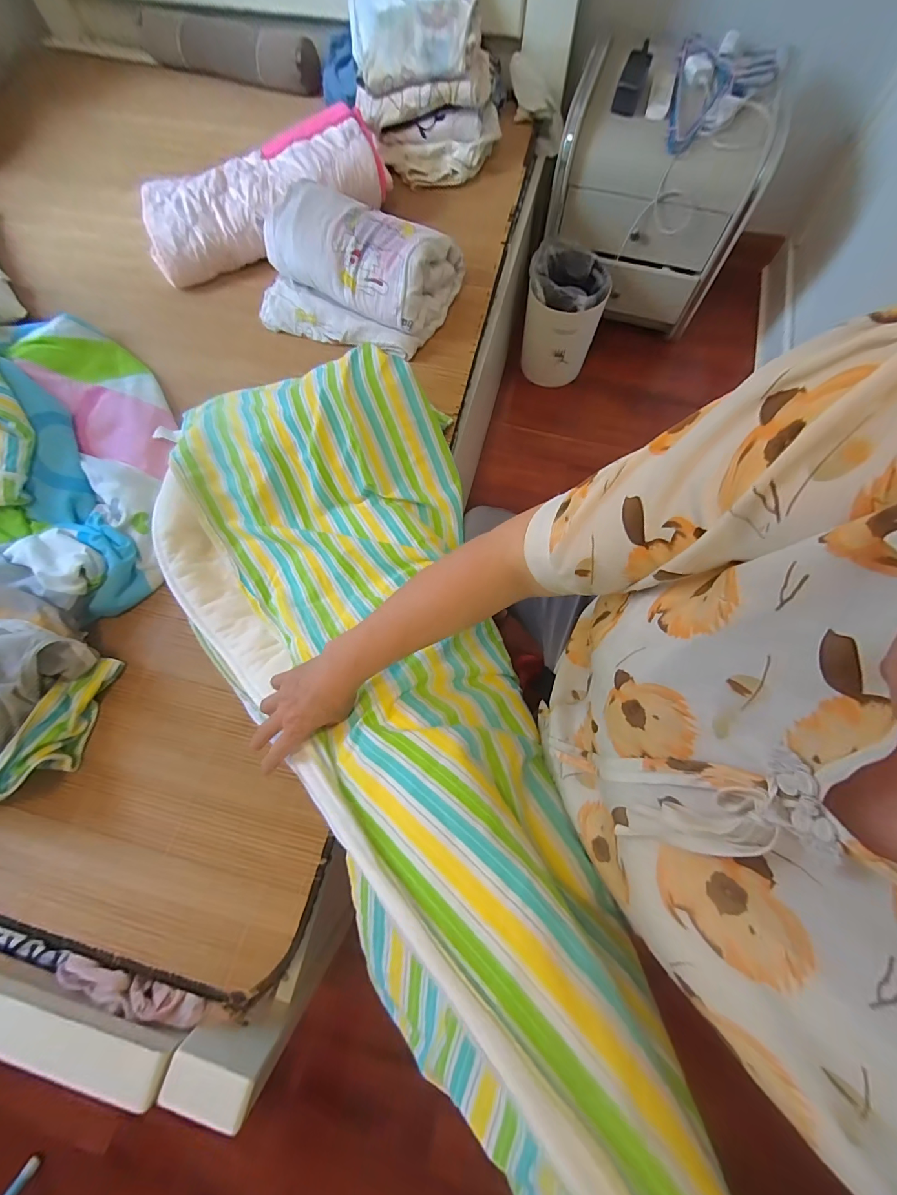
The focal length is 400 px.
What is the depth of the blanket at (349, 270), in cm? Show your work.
Edge pixels: (263, 237), (462, 285)
Actual size ≈ 40.4 cm
Size in pixels = √((462 - 263)² + (285 - 237)²) = 205 px
Distance = focal length · actual size / size in pixels = 400 · 40.4 / 205 = 78.8 cm
